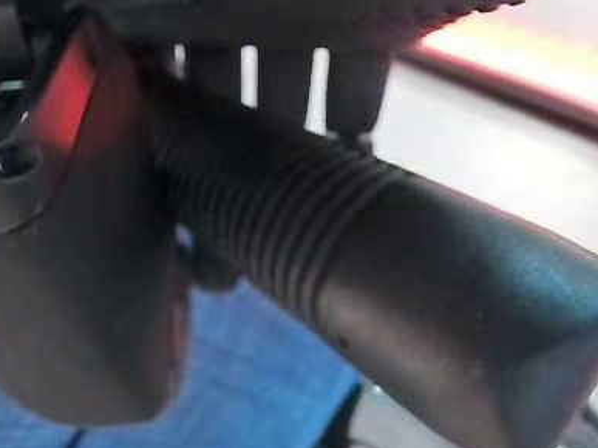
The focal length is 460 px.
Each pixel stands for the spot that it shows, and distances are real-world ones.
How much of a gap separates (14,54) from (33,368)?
0.152ft

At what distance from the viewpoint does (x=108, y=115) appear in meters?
0.065

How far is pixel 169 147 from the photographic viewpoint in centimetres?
8.9

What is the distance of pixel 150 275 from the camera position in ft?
0.257

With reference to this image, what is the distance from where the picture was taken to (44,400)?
0.237ft

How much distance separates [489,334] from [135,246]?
0.052m

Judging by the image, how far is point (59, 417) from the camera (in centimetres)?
7.5

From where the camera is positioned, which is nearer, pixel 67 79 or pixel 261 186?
pixel 67 79

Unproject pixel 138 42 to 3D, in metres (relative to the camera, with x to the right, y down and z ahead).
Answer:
(-0.028, -0.032, 0.078)

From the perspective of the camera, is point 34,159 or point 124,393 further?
point 124,393

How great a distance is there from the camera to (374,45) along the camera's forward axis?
0.085 m

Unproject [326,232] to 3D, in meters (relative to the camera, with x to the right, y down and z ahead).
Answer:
(0.004, 0.001, 0.073)

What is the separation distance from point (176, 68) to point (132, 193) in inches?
1.79

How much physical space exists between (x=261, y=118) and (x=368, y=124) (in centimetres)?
4.0

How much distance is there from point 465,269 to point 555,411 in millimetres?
19

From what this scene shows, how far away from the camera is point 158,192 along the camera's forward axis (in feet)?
0.267

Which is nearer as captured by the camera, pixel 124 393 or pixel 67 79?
pixel 67 79

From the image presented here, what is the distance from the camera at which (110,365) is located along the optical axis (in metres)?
0.073

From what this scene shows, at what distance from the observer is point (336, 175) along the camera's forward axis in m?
0.079

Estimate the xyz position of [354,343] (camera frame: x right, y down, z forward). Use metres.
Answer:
(0.008, 0.018, 0.072)

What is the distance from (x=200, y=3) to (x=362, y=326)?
0.167 feet
